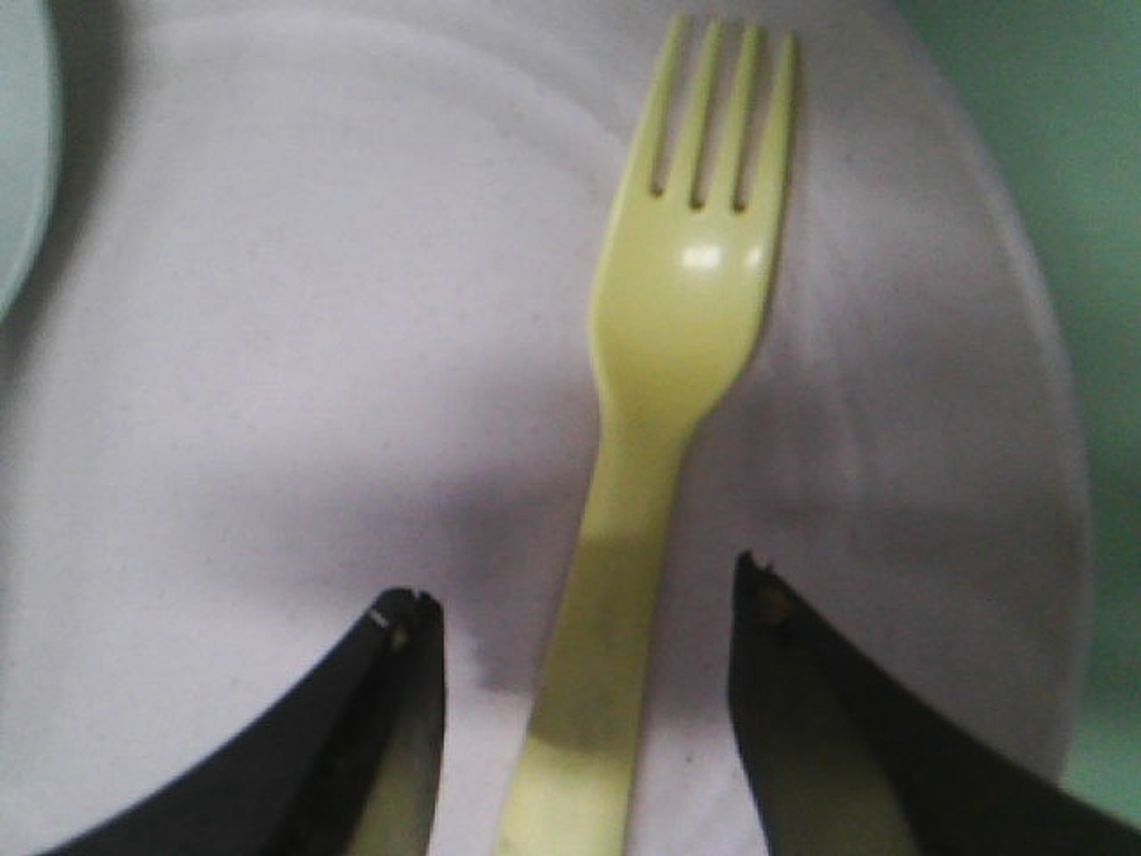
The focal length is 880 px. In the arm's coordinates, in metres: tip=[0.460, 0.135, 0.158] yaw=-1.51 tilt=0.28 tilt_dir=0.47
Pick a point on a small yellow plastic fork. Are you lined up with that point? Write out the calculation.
Small yellow plastic fork: pixel (690, 241)
Going straight down, the gripper lands at: (601, 599)
Error right in the image ≈ 0.014 m
Error up in the image ≈ 0.054 m
Image right, in the arm's axes = (cos(yaw), sin(yaw)) = (cos(-1.51), sin(-1.51)) = (0.061, -0.998)
Image up, in the arm's axes = (-sin(yaw), cos(yaw)) = (0.998, 0.061)
Move = error right · image right + error up · image up = 0.014 · (0.061, -0.998) + 0.054 · (0.998, 0.061) = (0.055, -0.011) m
Goal = tip + move = (0.460, 0.135) + (0.055, -0.011) = (0.515, 0.124) m
Length of the move = √(0.055² + (-0.011)²) = 0.056 m
Lined up (within 0.02 m)? 0.056 ≥ 0.02, so no
